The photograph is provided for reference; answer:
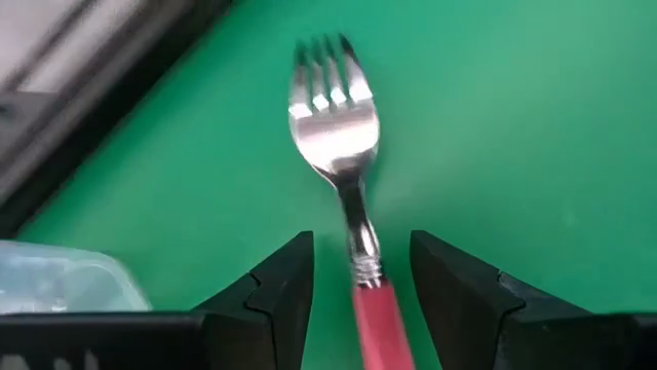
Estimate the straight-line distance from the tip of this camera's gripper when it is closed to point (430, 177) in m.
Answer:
0.03

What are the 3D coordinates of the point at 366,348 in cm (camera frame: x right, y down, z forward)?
(1.0, 4.7, 9.7)

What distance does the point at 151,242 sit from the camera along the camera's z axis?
0.414ft

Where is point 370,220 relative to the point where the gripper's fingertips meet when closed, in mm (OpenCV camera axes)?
(3, -8, 2)

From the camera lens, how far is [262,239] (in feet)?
0.39

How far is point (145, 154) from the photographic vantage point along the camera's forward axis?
0.13m

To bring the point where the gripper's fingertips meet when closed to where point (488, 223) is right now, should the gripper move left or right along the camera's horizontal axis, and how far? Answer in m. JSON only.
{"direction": "right", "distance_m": 0.039}

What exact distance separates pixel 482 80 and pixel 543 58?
2.0 cm

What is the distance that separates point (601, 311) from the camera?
0.09 m

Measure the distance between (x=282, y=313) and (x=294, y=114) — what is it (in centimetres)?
6.7

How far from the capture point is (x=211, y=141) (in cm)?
12.8

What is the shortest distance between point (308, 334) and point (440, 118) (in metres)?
0.08

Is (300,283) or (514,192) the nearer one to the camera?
(300,283)

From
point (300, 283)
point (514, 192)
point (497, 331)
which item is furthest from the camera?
point (514, 192)

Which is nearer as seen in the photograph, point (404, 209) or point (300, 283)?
point (300, 283)

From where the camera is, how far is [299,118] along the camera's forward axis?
0.11 m

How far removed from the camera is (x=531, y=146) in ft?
0.34

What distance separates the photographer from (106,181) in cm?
13.5

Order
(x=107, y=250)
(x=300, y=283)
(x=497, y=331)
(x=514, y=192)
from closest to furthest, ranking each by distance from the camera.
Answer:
(x=497, y=331) < (x=300, y=283) < (x=514, y=192) < (x=107, y=250)

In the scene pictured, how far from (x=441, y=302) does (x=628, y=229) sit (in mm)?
63

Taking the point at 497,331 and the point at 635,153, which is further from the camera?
the point at 635,153

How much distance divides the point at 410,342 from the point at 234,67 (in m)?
0.12

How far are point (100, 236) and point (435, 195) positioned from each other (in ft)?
0.42

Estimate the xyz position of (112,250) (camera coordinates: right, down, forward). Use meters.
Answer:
(-0.086, 0.024, 0.129)

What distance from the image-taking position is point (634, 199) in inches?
3.82

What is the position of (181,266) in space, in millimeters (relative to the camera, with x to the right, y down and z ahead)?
(-56, 29, 122)

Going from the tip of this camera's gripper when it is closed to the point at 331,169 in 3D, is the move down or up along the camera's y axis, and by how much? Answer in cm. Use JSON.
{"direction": "up", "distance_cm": 2.5}
